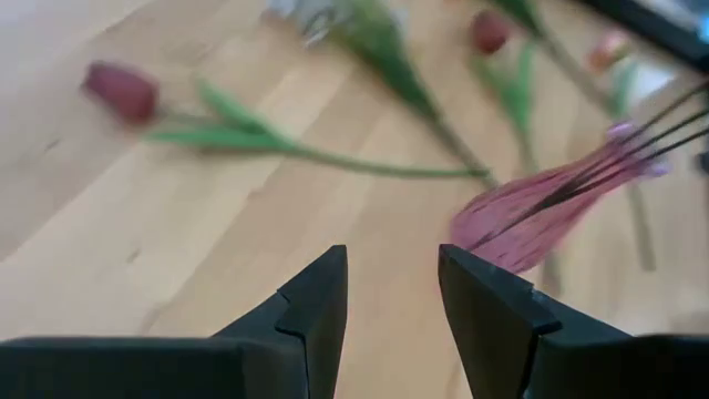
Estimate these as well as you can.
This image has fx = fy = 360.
1. Verify: TCP axis passes within 2 in of the pink vase near <485, 212>.
(A) No
(B) Yes
(A)
2. how should the end effector move to reach the dark red tulip near <126, 90>, relative to itself
(A) 7 in to the left / 2 in up / 7 in forward
(B) 7 in to the right / 2 in down / 7 in forward
(C) 7 in to the right / 2 in up / 7 in forward
(D) 7 in to the left / 2 in down / 7 in forward
(A)
3. fingertips to the pink vase near <485, 212>, forward component along the tool axis only?
(A) 12 in
(B) 4 in
(C) 7 in
(C)
